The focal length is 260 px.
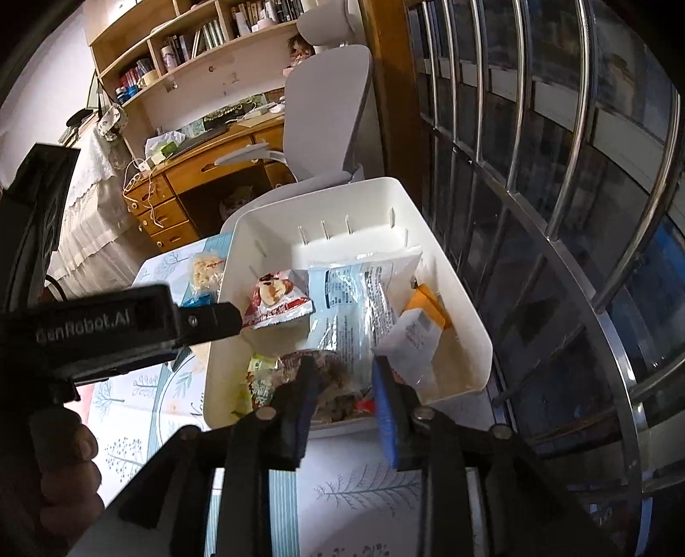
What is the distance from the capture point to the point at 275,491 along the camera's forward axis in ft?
0.694

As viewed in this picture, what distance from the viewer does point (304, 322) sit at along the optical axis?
12.74 inches

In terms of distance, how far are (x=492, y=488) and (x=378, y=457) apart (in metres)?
0.204

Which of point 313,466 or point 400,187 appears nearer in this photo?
point 313,466

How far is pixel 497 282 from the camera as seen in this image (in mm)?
478

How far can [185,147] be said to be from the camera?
0.989 m

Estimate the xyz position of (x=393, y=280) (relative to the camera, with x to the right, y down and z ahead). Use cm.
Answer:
(4.8, -1.4, 25.2)

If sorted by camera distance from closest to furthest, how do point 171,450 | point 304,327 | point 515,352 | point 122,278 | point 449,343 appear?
point 171,450 → point 449,343 → point 304,327 → point 515,352 → point 122,278

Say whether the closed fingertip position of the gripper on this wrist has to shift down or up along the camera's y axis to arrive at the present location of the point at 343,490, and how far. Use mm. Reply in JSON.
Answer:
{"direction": "down", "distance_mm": 154}

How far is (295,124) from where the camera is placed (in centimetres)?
77.4

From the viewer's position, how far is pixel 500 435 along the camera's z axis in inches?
2.59

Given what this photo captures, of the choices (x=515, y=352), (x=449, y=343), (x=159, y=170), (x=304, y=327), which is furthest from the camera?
(x=159, y=170)

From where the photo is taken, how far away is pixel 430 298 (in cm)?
25.4

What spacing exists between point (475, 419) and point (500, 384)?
39.8cm

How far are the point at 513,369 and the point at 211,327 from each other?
56.0cm

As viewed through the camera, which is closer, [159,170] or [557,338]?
[557,338]

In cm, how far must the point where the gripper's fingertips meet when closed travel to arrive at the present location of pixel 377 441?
15.5

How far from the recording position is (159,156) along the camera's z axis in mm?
989

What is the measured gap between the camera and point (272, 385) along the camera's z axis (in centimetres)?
22.7

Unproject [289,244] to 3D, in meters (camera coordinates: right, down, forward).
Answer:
(-0.091, -0.086, 0.427)

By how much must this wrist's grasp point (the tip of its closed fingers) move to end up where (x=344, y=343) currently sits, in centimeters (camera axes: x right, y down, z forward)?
(0.0, 0.6, 10.2)

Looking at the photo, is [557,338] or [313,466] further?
[557,338]

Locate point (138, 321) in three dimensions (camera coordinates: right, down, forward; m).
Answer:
(-0.068, 0.009, 0.067)

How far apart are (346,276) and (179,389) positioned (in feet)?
0.934

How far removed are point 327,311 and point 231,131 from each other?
3.749 feet

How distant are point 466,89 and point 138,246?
171.7cm

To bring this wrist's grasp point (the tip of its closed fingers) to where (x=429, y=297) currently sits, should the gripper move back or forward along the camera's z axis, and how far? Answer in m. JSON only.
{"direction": "forward", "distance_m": 0.125}
